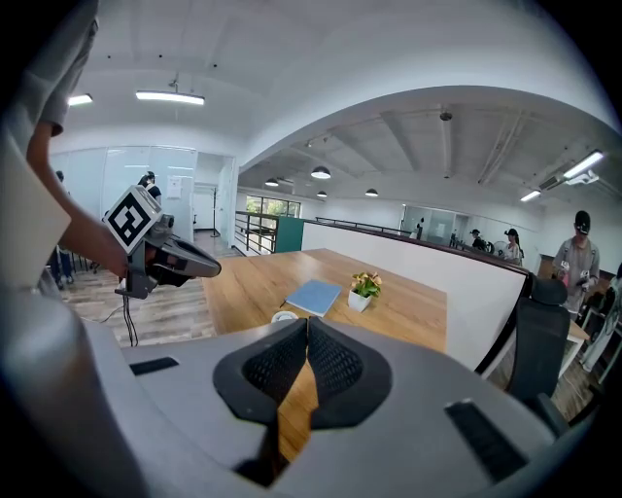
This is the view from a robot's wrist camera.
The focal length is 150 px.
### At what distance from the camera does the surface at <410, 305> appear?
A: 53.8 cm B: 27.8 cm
A

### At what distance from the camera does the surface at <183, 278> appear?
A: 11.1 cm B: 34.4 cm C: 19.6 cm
C

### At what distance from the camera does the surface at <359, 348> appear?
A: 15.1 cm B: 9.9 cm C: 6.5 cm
C

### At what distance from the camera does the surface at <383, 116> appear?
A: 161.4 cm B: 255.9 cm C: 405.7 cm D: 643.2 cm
B

